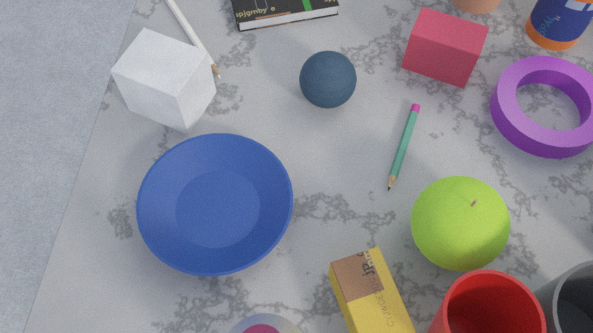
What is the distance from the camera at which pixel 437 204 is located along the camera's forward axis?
434mm

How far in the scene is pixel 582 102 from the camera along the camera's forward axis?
0.553m

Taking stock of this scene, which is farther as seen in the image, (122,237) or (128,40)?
(128,40)

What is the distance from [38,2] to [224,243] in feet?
4.489

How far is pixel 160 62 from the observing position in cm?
50.3

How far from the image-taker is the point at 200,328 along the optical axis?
455mm

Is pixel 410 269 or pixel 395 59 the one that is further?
pixel 395 59

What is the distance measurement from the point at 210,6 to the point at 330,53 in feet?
0.627

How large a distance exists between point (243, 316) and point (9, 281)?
90.9cm

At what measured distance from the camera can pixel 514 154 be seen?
0.536 m

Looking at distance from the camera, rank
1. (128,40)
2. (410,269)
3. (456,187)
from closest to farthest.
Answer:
(456,187) → (410,269) → (128,40)

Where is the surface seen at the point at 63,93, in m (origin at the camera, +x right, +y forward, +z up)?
(-0.612, 1.383, 0.192)

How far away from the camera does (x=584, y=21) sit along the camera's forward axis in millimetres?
559

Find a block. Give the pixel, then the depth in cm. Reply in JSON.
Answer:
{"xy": [444, 47], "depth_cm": 53.4}

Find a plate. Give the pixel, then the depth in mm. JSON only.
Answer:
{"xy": [214, 204], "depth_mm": 505}

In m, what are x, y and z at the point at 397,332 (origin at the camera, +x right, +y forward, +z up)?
(0.080, 0.416, -0.131)

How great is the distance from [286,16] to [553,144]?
318 mm

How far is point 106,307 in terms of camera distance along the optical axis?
463 millimetres

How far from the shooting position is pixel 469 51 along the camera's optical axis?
52.7 cm

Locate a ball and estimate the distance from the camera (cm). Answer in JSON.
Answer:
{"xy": [327, 79], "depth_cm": 51.3}
